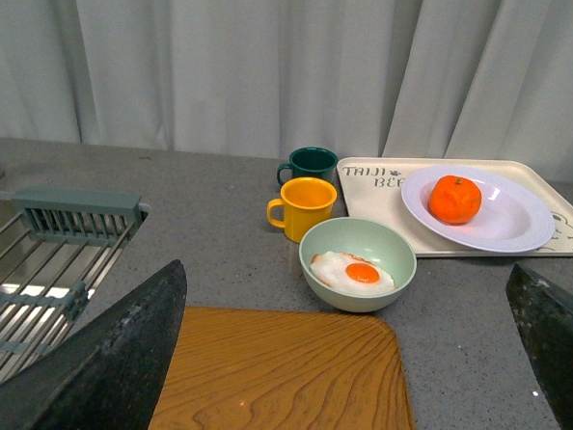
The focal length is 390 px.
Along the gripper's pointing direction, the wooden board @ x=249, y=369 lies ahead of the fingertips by 16 cm.
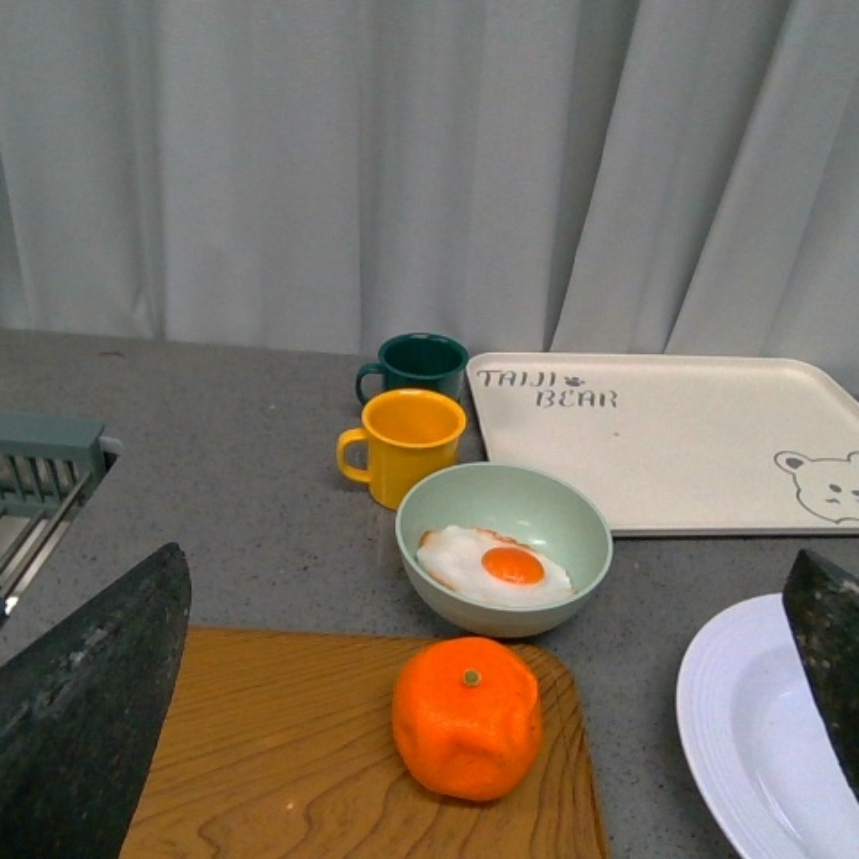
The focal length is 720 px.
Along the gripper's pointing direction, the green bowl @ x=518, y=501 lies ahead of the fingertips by 34 cm.
